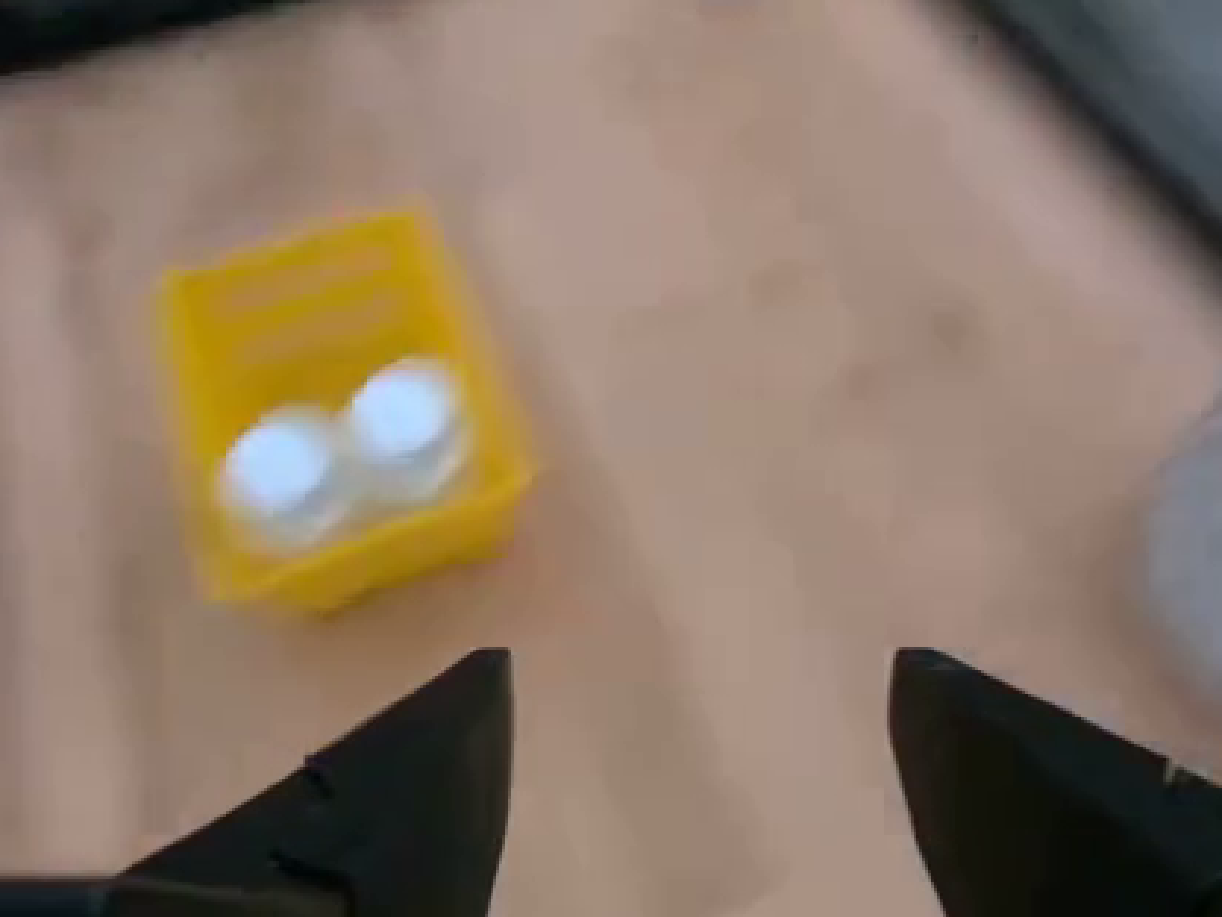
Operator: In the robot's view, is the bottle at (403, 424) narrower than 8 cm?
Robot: yes
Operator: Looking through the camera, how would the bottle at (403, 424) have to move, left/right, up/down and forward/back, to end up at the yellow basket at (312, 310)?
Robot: left 5.9 cm; up 5.9 cm; forward 9.3 cm
